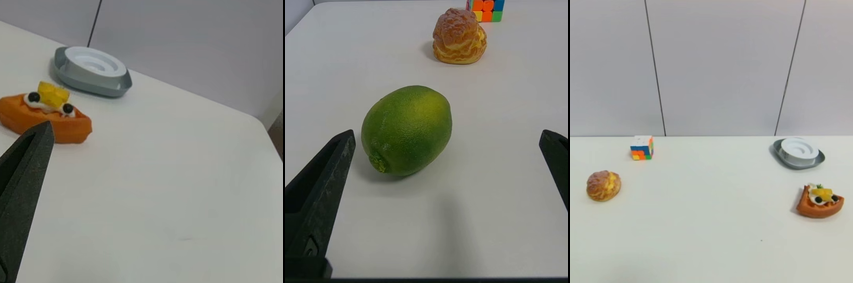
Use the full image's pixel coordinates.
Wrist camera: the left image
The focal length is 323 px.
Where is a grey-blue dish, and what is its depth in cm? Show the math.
Position in the image: (122, 88)
Opposite edges: (53, 62), (131, 80)
Size in the image = √((131 − 53)² + (80 − 62)²) = 80 px
Physical size ≈ 13.3 cm
Distance from the camera = focal length × physical size / size in the image = 323 × 13.3 / 80 = 53.7 cm
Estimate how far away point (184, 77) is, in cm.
67.7
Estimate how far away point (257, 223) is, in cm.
40.7
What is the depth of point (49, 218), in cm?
29.8
